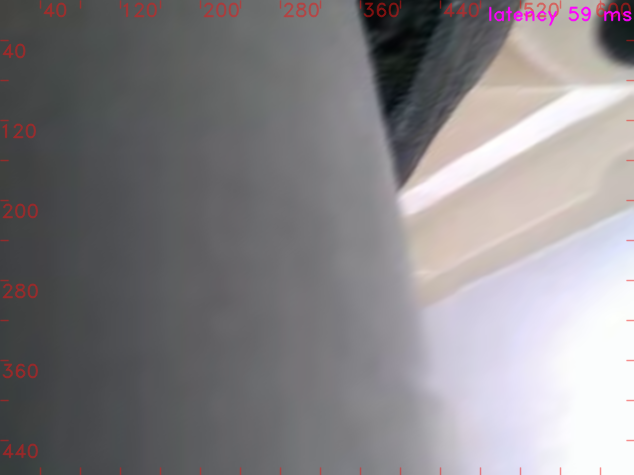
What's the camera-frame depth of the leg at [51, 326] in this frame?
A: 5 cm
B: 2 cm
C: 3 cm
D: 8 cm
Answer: A
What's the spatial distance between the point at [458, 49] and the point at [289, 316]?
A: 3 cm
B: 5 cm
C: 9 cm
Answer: A
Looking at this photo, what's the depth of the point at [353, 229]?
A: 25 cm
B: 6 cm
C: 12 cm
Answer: B
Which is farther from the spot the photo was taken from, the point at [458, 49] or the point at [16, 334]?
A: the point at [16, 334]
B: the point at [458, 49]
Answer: B
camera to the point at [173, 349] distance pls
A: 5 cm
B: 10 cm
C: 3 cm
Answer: A
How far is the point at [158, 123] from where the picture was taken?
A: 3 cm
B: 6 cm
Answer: B
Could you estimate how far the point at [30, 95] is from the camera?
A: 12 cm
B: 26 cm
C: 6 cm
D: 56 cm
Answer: C
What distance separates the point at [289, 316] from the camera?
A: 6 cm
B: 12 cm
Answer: A
